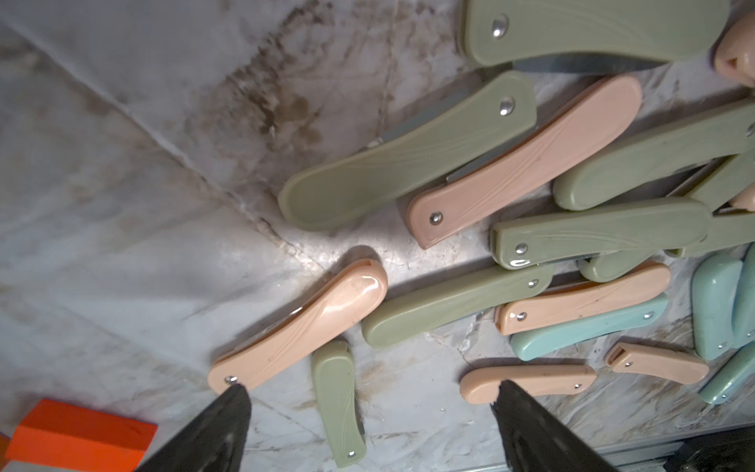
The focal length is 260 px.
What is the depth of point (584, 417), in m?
0.222
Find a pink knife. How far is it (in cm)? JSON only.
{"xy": [297, 323], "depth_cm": 11.8}
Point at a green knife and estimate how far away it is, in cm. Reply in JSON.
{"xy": [338, 404], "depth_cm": 14.6}
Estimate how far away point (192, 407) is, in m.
0.140
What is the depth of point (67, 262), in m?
0.098
